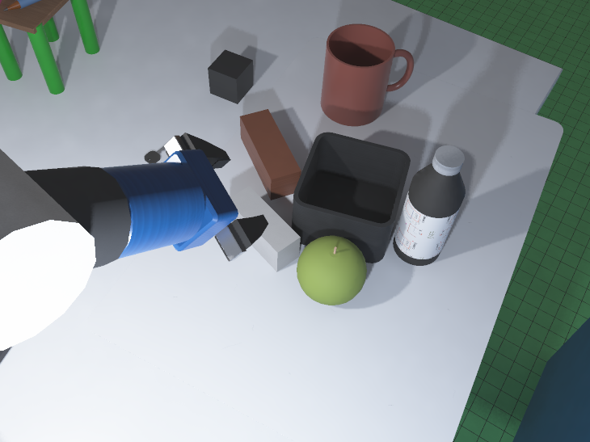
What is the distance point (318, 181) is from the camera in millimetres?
805

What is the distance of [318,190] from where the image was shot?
797 millimetres

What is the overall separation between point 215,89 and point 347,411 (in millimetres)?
496

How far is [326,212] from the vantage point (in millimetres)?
685

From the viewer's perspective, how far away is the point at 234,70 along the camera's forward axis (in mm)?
861

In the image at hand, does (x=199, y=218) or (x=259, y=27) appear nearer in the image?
(x=199, y=218)

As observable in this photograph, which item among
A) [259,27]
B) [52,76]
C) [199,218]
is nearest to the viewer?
[199,218]

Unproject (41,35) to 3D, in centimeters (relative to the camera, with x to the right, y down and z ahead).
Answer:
(-33.6, -24.7, 80.7)

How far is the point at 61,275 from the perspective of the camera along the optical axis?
0.917ft

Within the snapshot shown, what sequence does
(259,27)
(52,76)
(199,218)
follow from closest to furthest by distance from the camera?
(199,218), (52,76), (259,27)

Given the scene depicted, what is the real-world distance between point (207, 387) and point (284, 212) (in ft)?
0.81

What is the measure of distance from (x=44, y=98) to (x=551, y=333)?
1329mm

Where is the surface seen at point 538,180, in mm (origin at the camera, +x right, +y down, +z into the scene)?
(328, -54, 826)

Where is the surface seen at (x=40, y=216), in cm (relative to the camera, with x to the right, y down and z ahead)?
(-10.6, -0.2, 25.2)

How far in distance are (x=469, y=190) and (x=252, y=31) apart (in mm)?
439

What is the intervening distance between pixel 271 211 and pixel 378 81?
0.24 metres

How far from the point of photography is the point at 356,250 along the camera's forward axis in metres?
0.67

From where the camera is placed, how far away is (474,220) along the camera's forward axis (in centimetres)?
78.2

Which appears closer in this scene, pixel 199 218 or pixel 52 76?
pixel 199 218

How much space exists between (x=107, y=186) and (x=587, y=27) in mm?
2465

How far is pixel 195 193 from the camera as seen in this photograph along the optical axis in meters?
0.38

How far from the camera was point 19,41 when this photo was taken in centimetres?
95.0
